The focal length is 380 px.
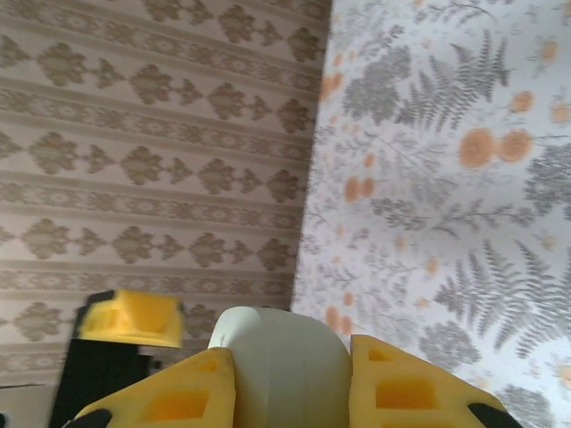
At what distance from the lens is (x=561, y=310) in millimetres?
287

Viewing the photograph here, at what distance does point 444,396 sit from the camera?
0.065 m

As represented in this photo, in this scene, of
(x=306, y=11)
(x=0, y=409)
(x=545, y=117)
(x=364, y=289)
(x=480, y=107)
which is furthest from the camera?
(x=306, y=11)

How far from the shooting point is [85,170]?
0.625 m

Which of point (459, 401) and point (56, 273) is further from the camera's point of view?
point (56, 273)

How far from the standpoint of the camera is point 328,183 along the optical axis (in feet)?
2.093

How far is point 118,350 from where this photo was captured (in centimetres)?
23.7

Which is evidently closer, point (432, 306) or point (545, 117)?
point (545, 117)

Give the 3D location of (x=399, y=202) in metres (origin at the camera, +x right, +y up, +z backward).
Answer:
(0.142, 0.015, -0.470)

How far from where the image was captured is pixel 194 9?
2.182ft

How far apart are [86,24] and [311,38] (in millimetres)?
407

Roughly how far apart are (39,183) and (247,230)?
0.364m

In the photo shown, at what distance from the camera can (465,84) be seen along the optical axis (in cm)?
39.5

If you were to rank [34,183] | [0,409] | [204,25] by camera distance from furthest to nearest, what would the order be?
[204,25] > [34,183] > [0,409]

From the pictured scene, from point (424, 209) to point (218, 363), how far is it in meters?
0.394

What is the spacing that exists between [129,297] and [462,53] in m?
0.404

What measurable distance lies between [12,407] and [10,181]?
49.8cm

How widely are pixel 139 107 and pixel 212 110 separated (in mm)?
128

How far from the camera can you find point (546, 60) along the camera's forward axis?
0.319 m

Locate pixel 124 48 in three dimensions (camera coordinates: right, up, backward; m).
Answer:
(-0.271, 0.279, -0.628)

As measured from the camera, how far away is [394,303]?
458 millimetres

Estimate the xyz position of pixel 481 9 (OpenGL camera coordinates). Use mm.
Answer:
(201, 211, -386)

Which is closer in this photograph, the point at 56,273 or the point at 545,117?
the point at 545,117
